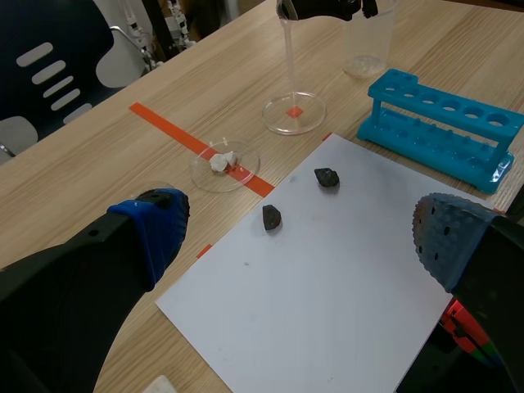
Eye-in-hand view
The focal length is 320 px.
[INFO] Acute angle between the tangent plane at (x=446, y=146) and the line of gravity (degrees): 83
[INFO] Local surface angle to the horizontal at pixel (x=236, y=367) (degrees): 1
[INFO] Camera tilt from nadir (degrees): 39
